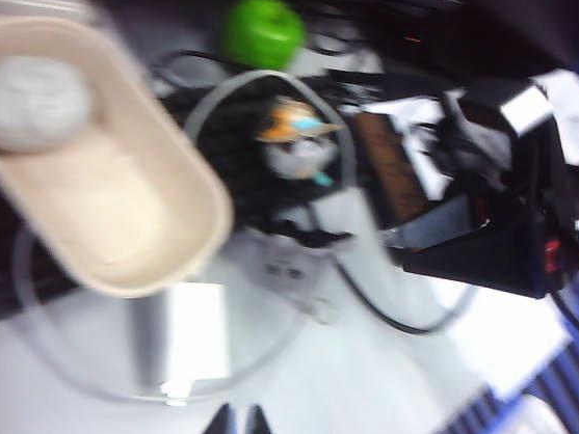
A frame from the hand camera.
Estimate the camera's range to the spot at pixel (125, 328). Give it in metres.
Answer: 0.337 metres
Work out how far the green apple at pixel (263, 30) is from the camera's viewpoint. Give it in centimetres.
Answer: 47.3 centimetres
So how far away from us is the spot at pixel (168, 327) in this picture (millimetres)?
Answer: 322 millimetres
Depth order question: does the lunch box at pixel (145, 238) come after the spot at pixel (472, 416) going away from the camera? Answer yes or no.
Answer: no
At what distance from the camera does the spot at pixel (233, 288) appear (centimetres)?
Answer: 40.4 centimetres
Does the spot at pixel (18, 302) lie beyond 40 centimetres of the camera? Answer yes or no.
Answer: no
